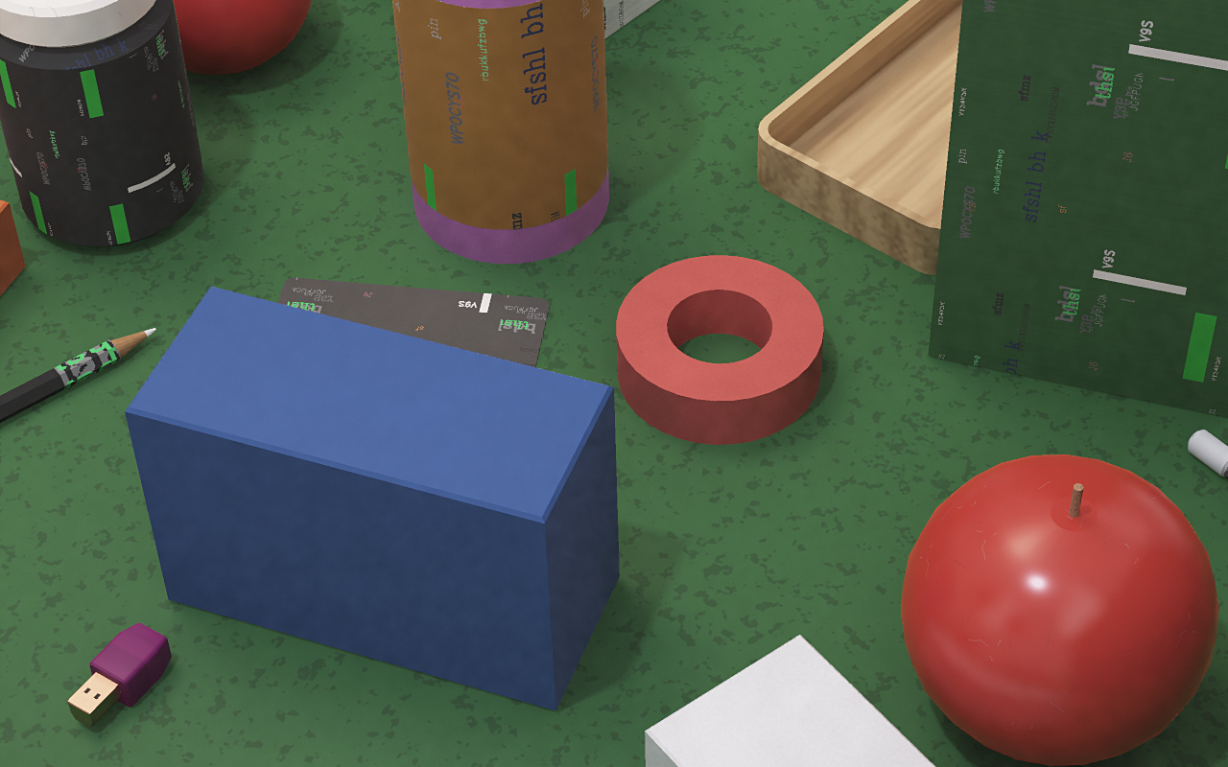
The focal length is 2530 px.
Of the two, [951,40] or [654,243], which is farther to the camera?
[951,40]

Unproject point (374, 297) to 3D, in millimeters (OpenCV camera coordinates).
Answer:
(-76, -27, 804)

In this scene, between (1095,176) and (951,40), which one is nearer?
(1095,176)

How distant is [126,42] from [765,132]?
207 millimetres

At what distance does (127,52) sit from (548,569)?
233 millimetres

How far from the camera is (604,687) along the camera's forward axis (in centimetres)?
69.5

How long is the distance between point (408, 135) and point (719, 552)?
6.98 inches

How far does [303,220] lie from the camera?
2.726ft

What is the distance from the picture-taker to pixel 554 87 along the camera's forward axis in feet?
2.521

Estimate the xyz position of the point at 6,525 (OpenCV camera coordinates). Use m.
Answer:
(-0.178, 0.042, 0.741)

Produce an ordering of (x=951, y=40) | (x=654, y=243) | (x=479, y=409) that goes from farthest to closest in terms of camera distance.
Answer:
(x=951, y=40) > (x=654, y=243) > (x=479, y=409)

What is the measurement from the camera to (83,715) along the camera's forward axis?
0.683 metres

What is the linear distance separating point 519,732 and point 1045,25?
23.8cm

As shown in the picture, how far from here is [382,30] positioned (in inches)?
35.45

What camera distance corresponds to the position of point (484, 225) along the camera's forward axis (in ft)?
2.636

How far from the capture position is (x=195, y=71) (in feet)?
2.847

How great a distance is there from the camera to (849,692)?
0.646 m
